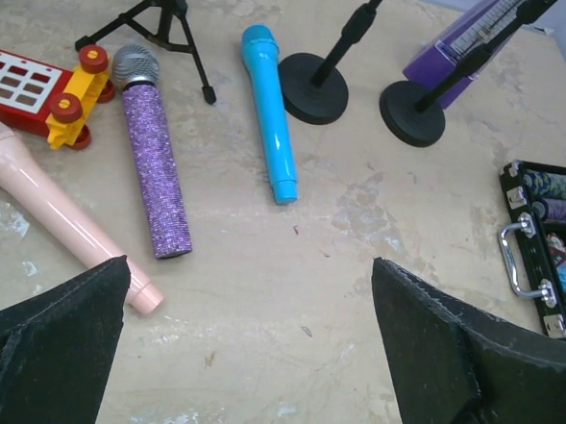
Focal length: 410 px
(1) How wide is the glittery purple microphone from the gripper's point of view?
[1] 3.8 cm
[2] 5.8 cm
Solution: [1]
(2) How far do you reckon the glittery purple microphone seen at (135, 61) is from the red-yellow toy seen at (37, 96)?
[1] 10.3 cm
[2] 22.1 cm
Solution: [1]
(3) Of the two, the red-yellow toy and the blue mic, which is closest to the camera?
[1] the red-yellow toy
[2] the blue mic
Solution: [1]
